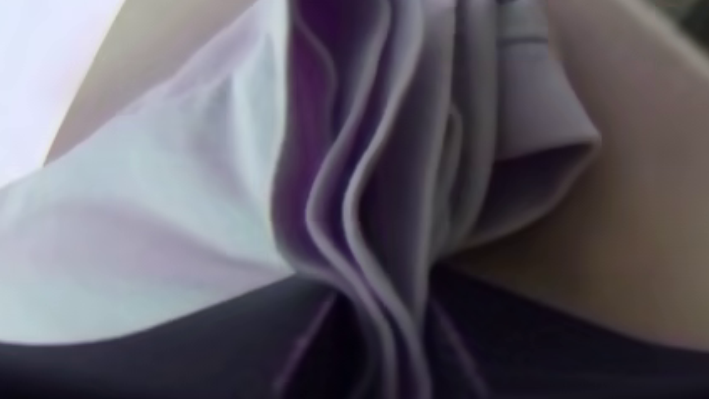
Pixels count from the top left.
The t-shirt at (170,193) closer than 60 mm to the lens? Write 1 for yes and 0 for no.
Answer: 0
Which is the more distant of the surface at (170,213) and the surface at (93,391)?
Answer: The surface at (170,213) is deeper.
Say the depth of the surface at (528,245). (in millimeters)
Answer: It's 102 mm away.
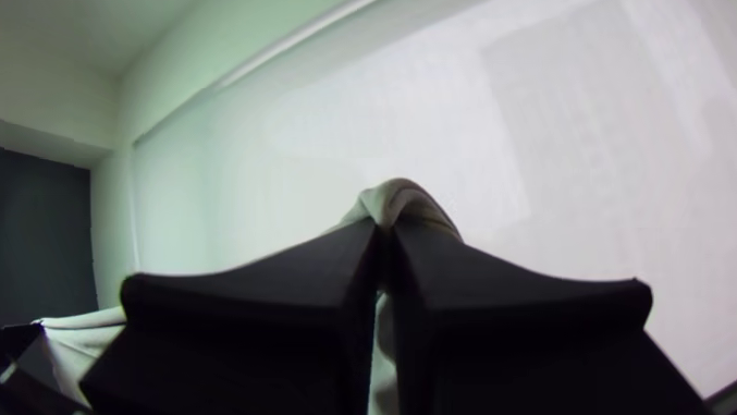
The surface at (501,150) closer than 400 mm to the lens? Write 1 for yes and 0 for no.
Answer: 0
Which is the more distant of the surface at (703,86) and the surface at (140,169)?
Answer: The surface at (140,169) is deeper.
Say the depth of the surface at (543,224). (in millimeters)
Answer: It's 564 mm away.
